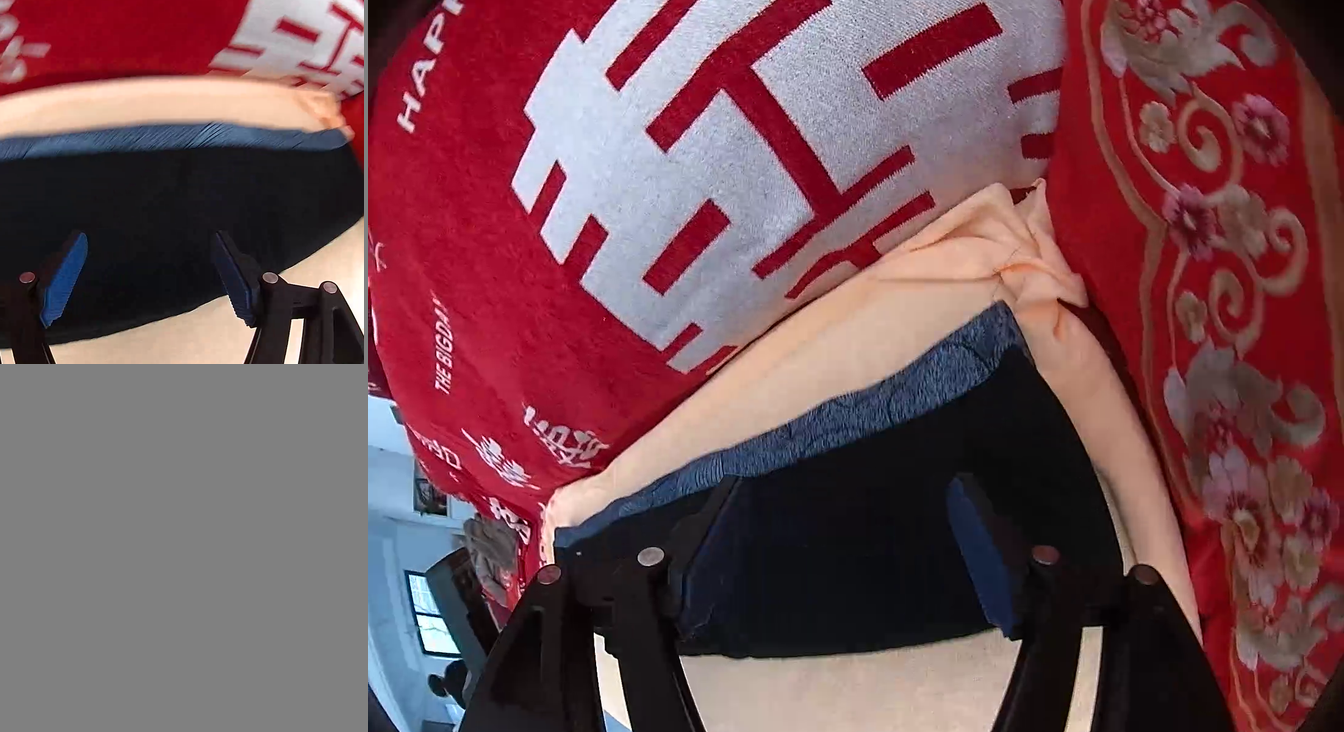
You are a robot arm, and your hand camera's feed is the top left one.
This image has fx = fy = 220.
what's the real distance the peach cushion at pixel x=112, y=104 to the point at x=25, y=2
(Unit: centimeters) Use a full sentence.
The segment joining the peach cushion at pixel x=112, y=104 and the point at x=25, y=2 has a length of 16.0 cm.
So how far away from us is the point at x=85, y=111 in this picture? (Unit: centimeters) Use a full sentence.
Along the camera's viewing axis, the point at x=85, y=111 is 23.5 cm out.
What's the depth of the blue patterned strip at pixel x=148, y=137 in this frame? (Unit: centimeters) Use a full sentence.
The camera depth at the blue patterned strip at pixel x=148, y=137 is 24.3 cm.
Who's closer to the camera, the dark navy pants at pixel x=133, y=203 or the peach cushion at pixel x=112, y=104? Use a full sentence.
Of the dark navy pants at pixel x=133, y=203 and the peach cushion at pixel x=112, y=104, the camera is closer to the dark navy pants.
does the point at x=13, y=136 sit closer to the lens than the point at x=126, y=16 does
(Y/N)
N
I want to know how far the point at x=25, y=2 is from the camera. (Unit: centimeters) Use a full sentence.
The distance between the lens and the point at x=25, y=2 is 10.0 cm.
